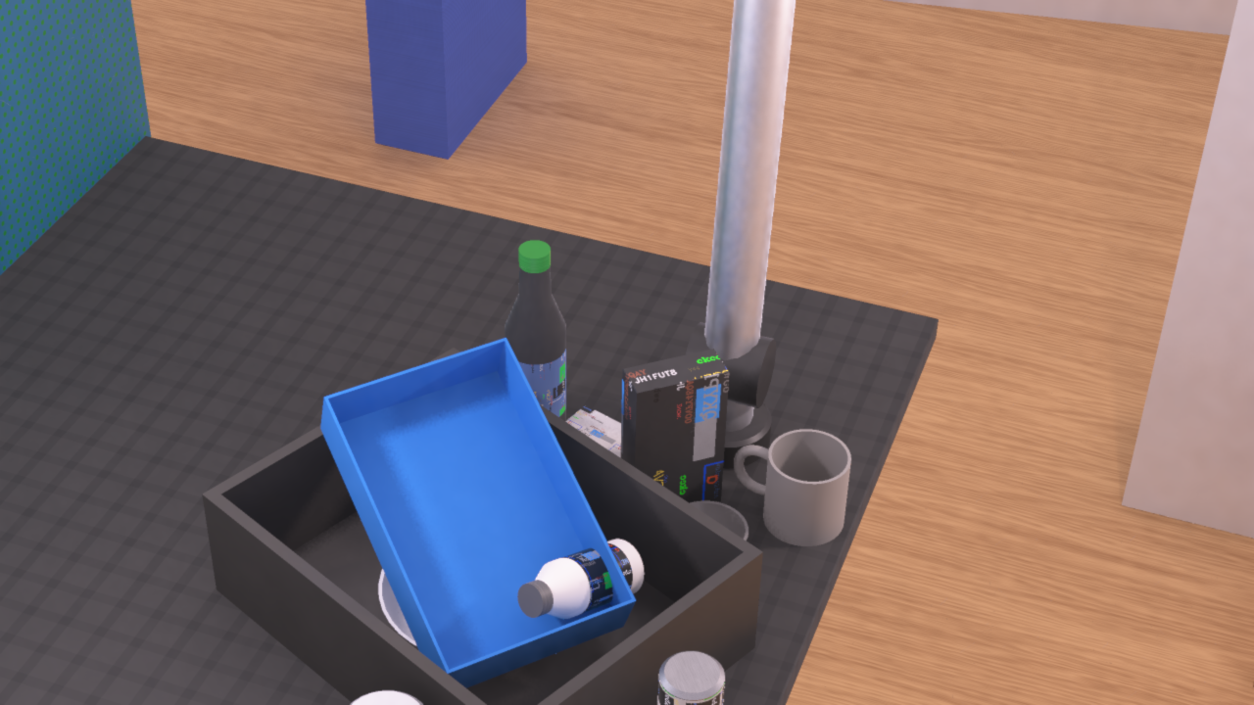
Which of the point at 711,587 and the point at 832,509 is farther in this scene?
the point at 832,509

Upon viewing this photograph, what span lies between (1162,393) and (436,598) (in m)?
1.765

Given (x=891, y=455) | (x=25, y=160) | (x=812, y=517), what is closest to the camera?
(x=812, y=517)

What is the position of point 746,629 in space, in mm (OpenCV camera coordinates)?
(106, 246, 1814)

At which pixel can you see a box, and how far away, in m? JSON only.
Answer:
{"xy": [677, 423], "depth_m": 1.909}

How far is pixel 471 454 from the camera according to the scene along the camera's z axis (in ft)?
6.029

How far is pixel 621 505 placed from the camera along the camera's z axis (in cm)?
187.5

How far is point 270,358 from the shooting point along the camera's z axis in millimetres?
2157

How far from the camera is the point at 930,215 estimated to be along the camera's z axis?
402.0cm

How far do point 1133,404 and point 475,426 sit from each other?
200.5 cm

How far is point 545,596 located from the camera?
5.657ft

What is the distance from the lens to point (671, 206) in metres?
4.029

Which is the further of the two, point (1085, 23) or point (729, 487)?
point (1085, 23)

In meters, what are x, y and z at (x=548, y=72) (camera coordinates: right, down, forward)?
(-0.171, -0.606, 4.418)

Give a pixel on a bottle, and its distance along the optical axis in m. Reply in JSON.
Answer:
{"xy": [539, 329], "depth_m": 1.955}

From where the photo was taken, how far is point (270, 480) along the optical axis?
1.856 metres

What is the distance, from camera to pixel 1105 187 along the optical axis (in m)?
4.110

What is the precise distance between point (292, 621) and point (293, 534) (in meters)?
0.137

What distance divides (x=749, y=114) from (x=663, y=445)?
12.72 inches
